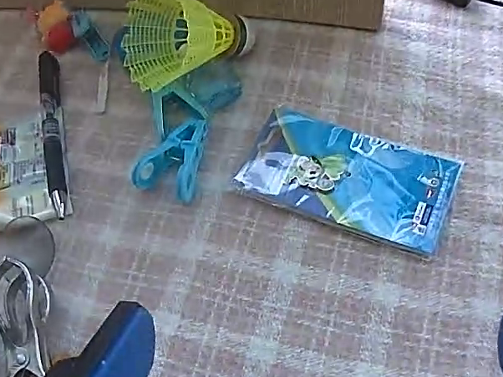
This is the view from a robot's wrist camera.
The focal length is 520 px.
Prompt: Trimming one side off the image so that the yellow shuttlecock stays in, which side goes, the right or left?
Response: right

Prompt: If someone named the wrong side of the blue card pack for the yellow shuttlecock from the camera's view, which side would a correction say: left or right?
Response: left

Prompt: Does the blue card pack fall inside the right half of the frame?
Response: yes

